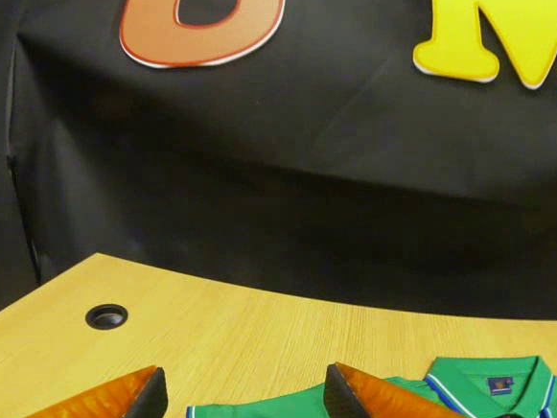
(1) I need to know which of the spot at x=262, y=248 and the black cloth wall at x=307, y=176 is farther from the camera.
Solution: That would be the spot at x=262, y=248.
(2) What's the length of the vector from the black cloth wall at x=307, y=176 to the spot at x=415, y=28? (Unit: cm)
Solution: Somewhere around 25 cm.
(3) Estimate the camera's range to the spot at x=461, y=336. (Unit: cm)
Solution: The depth is 31 cm.
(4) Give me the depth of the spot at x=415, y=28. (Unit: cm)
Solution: I'd say 27 cm.
